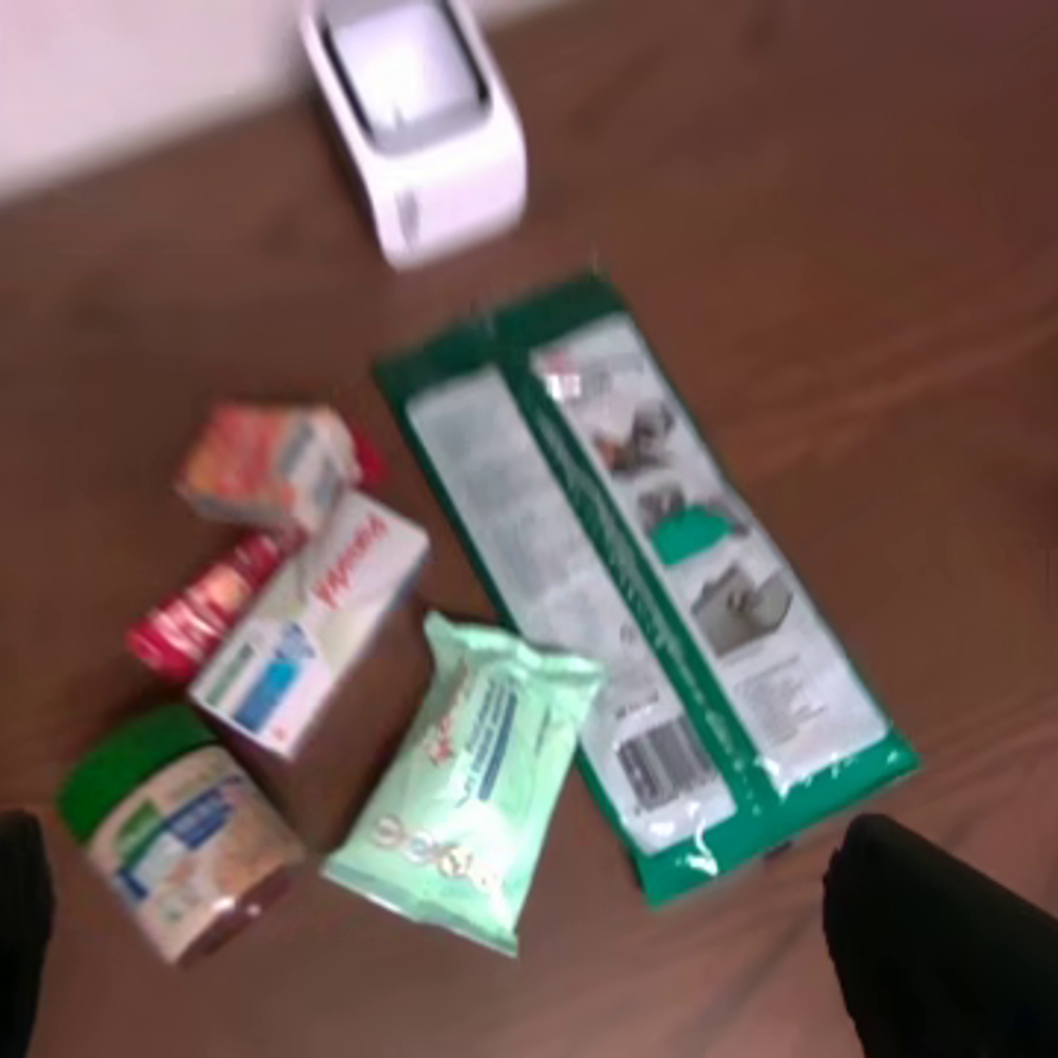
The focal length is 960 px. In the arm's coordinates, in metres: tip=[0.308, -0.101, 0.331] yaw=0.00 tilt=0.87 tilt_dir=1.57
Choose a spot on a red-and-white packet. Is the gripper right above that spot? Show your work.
Red-and-white packet: pixel (177, 636)
Spot straight below the gripper: (427, 925)
Offset right in the image ≈ -0.119 m
Offset up in the image ≈ 0.125 m
Image right, in the arm's axes = (cos(yaw), sin(yaw)) = (cos(0.00), sin(0.00)) = (1.000, 0.000)
Image up, in the arm's axes = (-sin(yaw), cos(yaw)) = (0.000, 1.000)
Move = offset right * image right + offset up * image up = -0.119 * (1.000, 0.000) + 0.125 * (0.000, 1.000) = (-0.119, 0.125) m
Target = tip + move = (0.308, -0.101) + (-0.119, 0.125) = (0.189, 0.024) m
Distance to move = sqrt((-0.119)^2 + 0.125^2) = 0.173 m
Lined up (within 0.02 m)? 0.173 >= 0.02, so no
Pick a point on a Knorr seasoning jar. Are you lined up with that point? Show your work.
Knorr seasoning jar: pixel (192, 847)
Spot straight below the gripper: (427, 925)
Offset right in the image ≈ -0.089 m
Offset up in the image ≈ 0.026 m
Image right, in the arm's axes = (cos(yaw), sin(yaw)) = (cos(0.00), sin(0.00)) = (1.000, 0.000)
Image up, in the arm's axes = (-sin(yaw), cos(yaw)) = (0.000, 1.000)
Move = offset right * image right + offset up * image up = -0.089 * (1.000, 0.000) + 0.026 * (0.000, 1.000) = (-0.089, 0.026) m
Target = tip + move = (0.308, -0.101) + (-0.089, 0.026) = (0.219, -0.075) m
Distance to move = sqrt((-0.089)^2 + 0.026^2) = 0.093 m
Lined up (within 0.02 m)? 0.093 >= 0.02, so no
